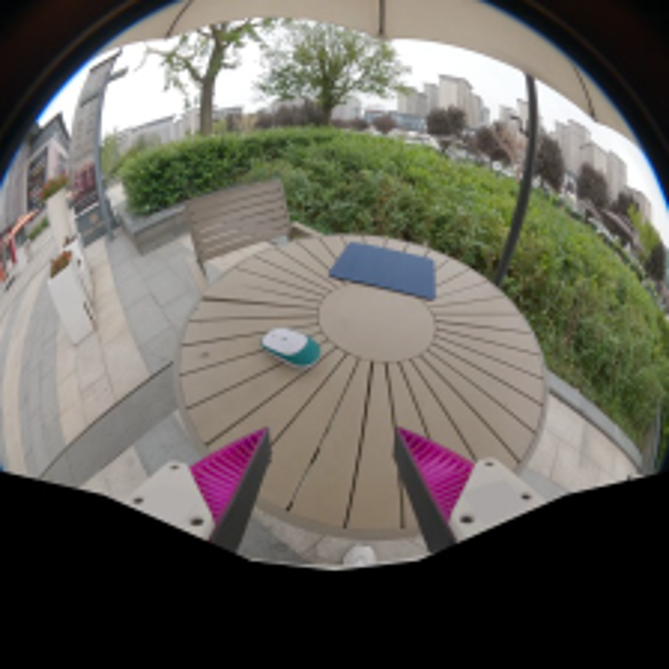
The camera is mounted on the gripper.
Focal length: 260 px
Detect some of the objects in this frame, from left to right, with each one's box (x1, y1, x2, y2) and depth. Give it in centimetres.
wooden slatted chair: [185, 179, 305, 278], 99.5 cm
white and teal mouse: [263, 329, 320, 367], 39.8 cm
dark blue mouse pad: [329, 242, 436, 299], 63.3 cm

